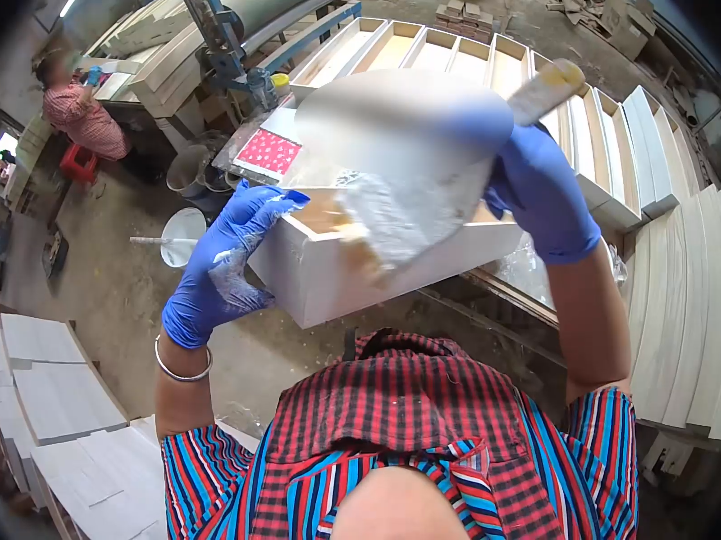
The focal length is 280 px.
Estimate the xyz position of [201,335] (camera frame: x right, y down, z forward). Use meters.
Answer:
(-0.146, 0.059, 0.220)

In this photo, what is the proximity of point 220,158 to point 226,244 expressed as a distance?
2.605ft

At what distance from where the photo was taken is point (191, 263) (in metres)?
0.20

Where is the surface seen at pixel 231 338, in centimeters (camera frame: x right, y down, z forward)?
(-61.9, 32.6, 120.3)

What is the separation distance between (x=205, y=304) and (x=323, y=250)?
0.11 meters

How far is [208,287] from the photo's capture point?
0.20 metres

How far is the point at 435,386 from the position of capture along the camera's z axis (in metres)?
0.24

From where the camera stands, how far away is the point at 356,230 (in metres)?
0.20

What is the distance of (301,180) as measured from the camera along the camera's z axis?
0.73m

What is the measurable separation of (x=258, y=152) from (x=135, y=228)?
149.8 cm

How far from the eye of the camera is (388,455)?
0.592ft

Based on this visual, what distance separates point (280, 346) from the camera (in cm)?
126.2

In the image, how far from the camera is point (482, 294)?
1.10m

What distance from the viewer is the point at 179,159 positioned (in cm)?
122.1

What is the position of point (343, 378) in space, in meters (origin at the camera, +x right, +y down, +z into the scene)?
(-0.016, 0.107, 0.258)
